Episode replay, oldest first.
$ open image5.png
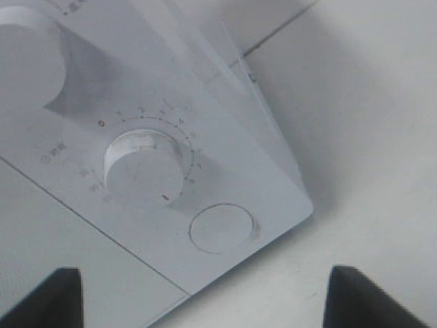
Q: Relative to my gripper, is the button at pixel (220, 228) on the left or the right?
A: Right.
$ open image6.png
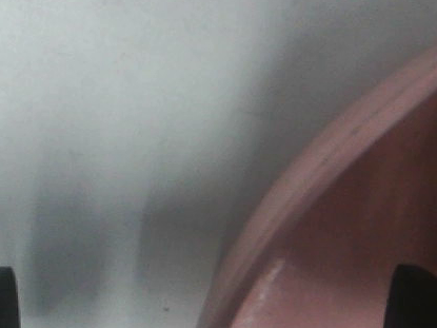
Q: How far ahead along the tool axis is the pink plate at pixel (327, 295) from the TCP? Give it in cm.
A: ~0.7 cm.
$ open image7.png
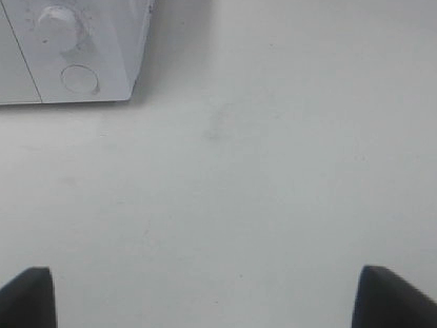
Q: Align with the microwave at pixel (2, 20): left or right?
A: Left.
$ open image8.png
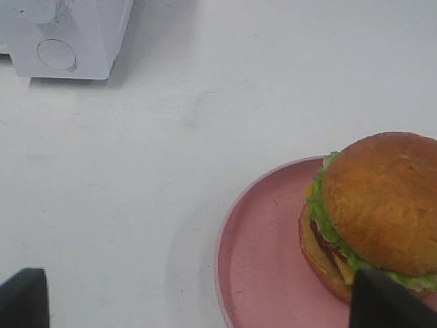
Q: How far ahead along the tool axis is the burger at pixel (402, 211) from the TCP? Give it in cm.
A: ~17.3 cm.
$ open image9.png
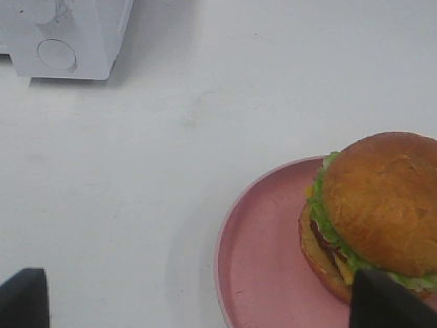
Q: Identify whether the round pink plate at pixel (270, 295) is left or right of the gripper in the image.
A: Right.
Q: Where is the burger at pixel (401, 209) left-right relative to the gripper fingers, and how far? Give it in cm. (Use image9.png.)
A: Right 12.0 cm.
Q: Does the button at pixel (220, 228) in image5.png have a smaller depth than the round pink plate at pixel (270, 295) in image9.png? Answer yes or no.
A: Yes.
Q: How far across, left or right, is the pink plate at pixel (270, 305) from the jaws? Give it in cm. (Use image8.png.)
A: Right 5.2 cm.
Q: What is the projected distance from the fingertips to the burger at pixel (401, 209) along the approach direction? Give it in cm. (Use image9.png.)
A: ~17.4 cm.
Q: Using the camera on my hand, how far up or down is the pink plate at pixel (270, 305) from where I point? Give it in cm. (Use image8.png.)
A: Down 14.8 cm.
